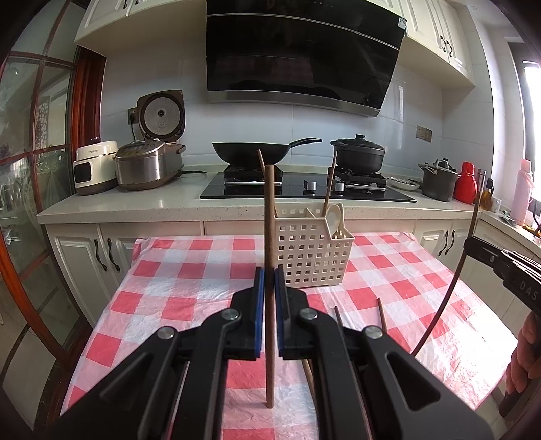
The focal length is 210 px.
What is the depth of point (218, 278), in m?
0.415
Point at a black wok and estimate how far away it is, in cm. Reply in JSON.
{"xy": [241, 155], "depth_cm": 71.4}
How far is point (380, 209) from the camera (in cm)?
59.6
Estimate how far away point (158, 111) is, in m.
0.819
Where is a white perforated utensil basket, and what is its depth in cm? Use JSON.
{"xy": [314, 259], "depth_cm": 36.2}
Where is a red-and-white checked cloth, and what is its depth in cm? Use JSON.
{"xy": [179, 280], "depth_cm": 39.4}
